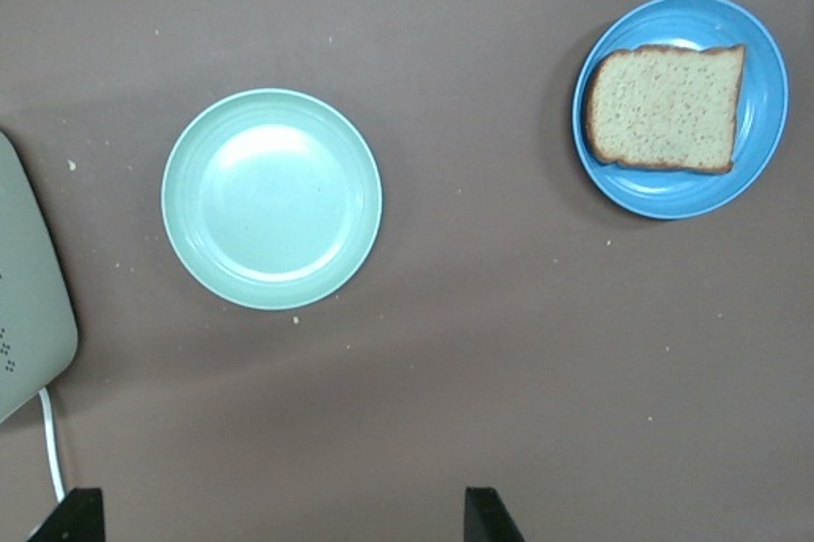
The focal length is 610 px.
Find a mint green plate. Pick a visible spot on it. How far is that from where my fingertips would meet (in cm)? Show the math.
Where the fingertips would meet: pixel (287, 500), depth: about 16.4 cm
Mint green plate: pixel (272, 199), depth: about 56.7 cm
Forward = object depth - fingertip depth = 56.7 - 16.4 = 40.3 cm
Right of the fingertips: about -3.9 cm
Down from the fingertips: about -12.8 cm
Distance = sqrt(forward^2 + right^2 + down^2) = sqrt(40.3^2 + (-3.9)^2 + (-12.8)^2) = 42.5 cm
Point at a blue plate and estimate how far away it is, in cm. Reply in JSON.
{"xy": [677, 196], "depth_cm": 56.9}
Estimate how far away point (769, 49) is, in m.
0.537
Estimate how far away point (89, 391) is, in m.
0.601
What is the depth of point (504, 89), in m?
0.561
